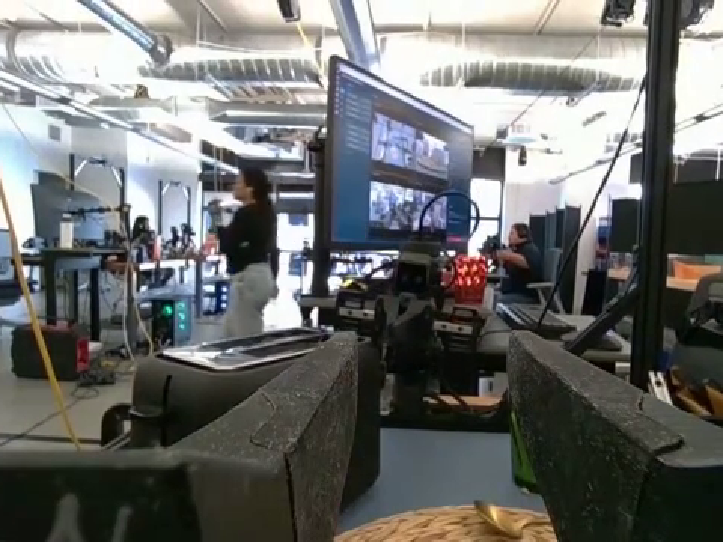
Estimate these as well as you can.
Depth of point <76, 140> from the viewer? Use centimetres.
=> Somewhere near 504.2 centimetres.
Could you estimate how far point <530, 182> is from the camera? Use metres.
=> The depth is 5.305 metres.
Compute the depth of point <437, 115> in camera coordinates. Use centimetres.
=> About 138.6 centimetres.
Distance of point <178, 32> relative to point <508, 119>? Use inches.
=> Approximately 130.2 inches.
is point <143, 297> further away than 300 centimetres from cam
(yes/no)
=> yes
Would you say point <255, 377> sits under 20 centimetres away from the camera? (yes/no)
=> no
